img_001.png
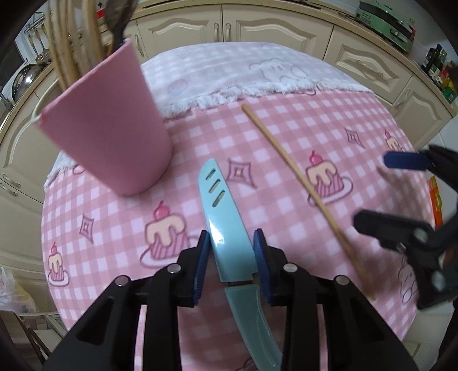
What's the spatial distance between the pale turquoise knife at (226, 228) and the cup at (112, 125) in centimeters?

around 10.0 cm

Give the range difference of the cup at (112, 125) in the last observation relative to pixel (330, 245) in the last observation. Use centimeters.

around -4.5 cm

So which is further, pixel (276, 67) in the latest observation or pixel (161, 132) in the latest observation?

pixel (276, 67) in the latest observation

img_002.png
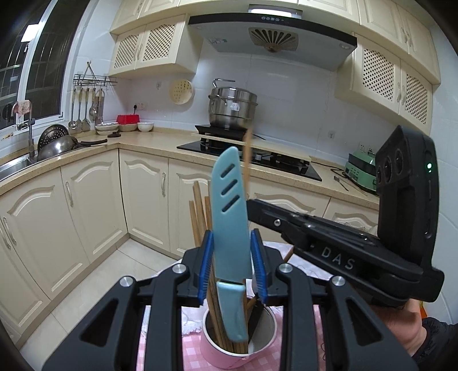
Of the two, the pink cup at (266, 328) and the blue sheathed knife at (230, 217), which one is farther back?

the pink cup

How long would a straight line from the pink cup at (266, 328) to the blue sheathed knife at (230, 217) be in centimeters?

around 15.1 cm

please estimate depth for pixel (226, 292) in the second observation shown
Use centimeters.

around 11.1 cm

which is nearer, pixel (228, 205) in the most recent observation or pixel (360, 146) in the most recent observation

pixel (228, 205) in the most recent observation

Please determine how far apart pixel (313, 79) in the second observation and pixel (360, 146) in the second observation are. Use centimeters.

around 60.9 cm

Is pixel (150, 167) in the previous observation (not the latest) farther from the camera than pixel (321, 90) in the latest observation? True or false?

false

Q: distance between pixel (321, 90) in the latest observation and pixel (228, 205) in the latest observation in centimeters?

around 131.5 cm

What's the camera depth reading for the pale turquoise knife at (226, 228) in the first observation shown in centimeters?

around 12.3 cm

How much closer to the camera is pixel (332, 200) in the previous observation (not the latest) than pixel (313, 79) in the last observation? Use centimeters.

84.1 cm

